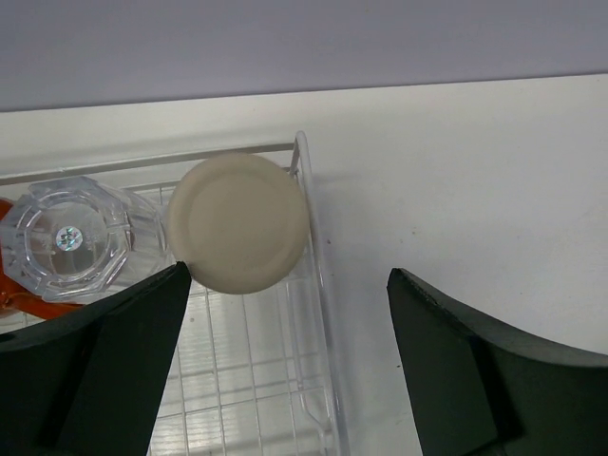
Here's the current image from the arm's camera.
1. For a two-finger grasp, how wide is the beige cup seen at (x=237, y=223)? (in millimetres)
Probably around 61 millimetres.
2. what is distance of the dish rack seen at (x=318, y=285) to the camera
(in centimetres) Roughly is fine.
It's 34 centimetres away.
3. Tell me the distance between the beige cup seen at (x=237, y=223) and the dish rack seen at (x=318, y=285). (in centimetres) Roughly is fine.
Straight line: 19 centimetres.
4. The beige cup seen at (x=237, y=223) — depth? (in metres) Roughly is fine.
It's about 0.16 metres away.
